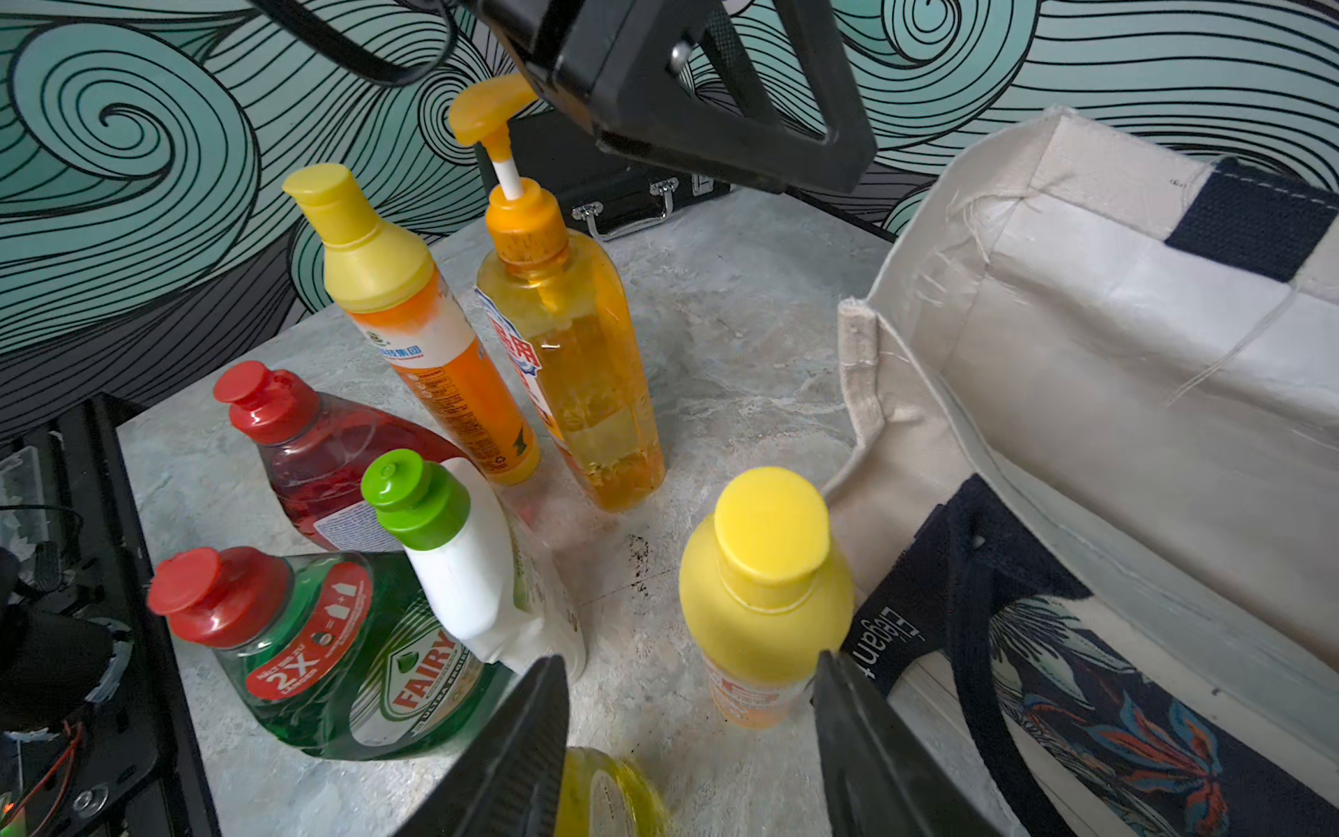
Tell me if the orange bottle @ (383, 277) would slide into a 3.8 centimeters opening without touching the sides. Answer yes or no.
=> no
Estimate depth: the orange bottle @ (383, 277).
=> That's 23.7 centimeters.
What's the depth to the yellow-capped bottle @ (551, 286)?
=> I'd say 23.4 centimeters.
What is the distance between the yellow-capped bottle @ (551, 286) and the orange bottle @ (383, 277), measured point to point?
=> My estimate is 8.6 centimeters.
